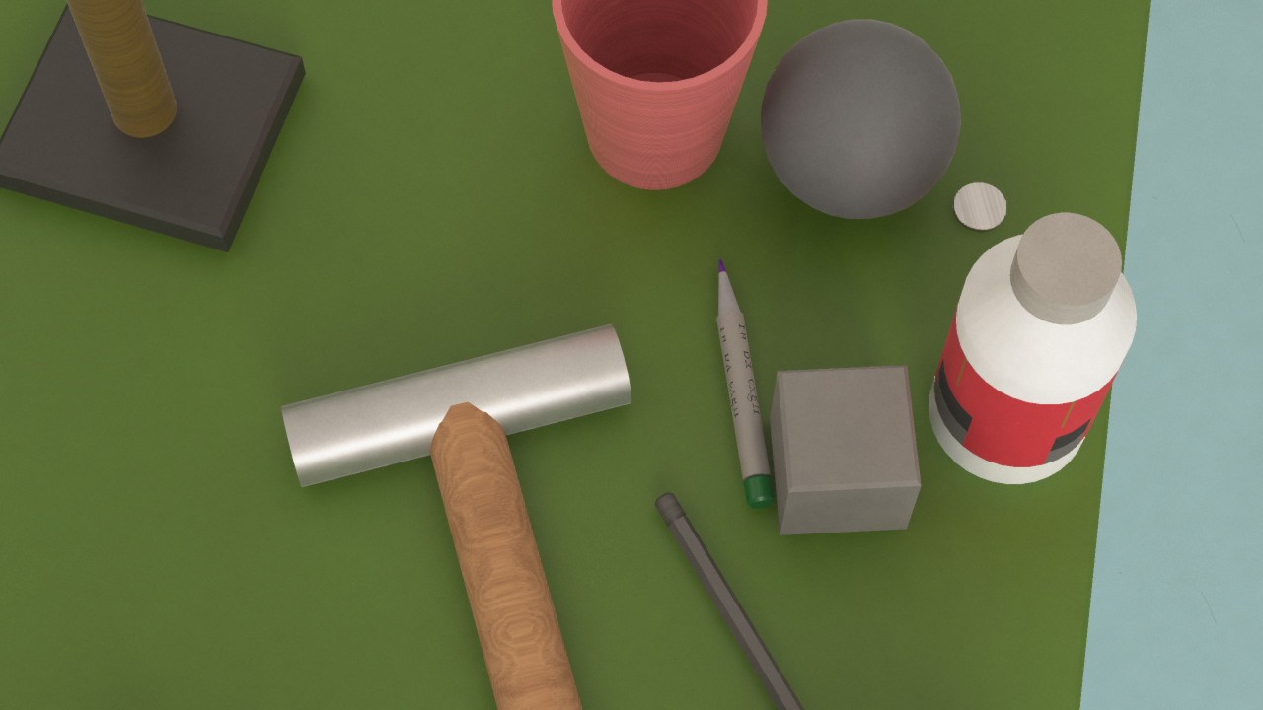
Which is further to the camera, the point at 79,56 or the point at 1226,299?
the point at 1226,299

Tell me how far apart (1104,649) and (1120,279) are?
806 mm

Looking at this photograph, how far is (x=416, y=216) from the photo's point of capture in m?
0.779

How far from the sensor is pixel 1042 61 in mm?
807

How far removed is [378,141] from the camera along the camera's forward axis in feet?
2.597

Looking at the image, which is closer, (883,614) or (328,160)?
(883,614)

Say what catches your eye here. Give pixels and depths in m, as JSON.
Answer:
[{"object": "bottle", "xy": [1032, 350], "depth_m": 0.664}, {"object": "cube", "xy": [844, 450], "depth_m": 0.700}]

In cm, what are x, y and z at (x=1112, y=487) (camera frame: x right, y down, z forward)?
(31.5, 8.7, 148.5)

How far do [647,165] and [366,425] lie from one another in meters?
0.132

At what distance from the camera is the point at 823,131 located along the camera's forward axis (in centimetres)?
72.9

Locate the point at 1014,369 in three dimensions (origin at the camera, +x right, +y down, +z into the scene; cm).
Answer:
(11.3, 0.4, 66.9)

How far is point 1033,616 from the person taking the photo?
0.721 metres

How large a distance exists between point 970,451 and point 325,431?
20.6cm

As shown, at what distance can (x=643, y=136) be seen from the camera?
74.0cm

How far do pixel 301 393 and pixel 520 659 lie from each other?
127 millimetres

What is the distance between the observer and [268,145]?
0.782 m

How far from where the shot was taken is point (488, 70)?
0.804 m
